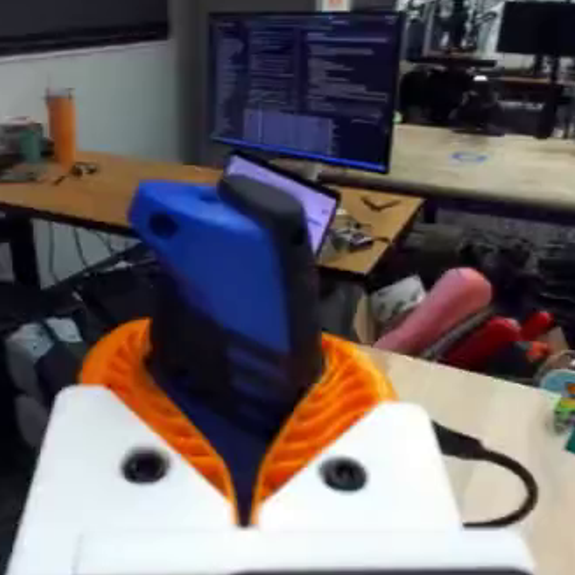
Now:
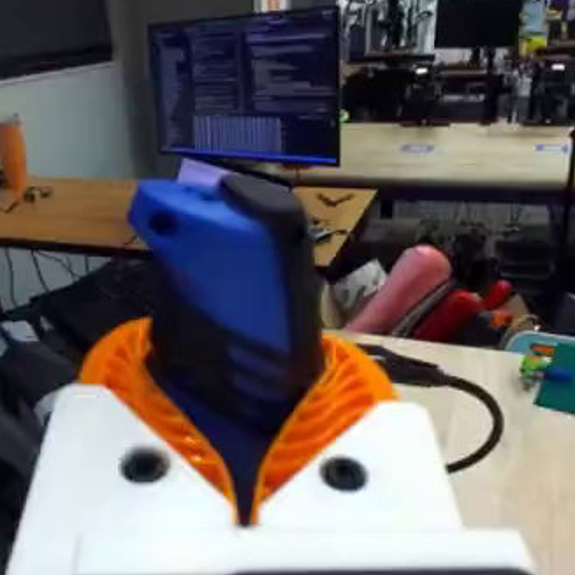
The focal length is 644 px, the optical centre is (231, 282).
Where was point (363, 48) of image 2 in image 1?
[422, 46]
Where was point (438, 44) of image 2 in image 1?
[501, 48]
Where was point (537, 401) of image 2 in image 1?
[568, 446]
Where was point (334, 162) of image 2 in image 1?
[383, 168]
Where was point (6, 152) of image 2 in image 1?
[57, 125]
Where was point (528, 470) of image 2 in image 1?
[552, 518]
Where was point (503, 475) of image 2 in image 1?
[527, 520]
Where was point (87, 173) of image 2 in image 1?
[133, 149]
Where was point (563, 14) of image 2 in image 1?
out of view
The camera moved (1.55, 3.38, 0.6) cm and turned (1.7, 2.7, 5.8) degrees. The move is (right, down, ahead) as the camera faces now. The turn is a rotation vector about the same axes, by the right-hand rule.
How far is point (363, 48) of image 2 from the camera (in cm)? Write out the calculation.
Same point in image 1: (422, 46)
Lens distortion: small
Without the rotation = (422, 46) rotated by (-1.7, -2.7, -5.8) degrees = (364, 54)
Shift in y = 54 − 48 = 6 px, too small to triangulate
Estimated depth ≈ 388.5 cm
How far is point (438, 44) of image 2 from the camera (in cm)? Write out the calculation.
Same point in image 1: (501, 48)
Lens distortion: small
Without the rotation = (501, 48) rotated by (-1.7, -2.7, -5.8) degrees = (440, 49)
Shift in y = 49 − 44 = 5 px, too small to triangulate
Estimated depth ≈ 384.6 cm
